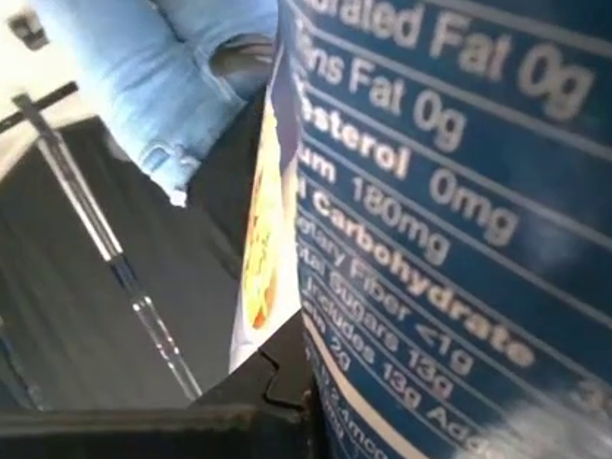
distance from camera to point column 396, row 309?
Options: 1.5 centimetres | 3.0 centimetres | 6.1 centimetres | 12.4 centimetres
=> 6.1 centimetres
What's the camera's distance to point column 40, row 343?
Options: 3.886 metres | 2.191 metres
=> 2.191 metres
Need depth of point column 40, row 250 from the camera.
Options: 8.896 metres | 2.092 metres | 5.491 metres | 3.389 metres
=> 2.092 metres
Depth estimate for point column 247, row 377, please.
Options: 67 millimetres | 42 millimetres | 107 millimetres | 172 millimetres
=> 67 millimetres
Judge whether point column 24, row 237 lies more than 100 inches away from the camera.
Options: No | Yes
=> No
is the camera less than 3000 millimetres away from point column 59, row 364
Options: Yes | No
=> Yes
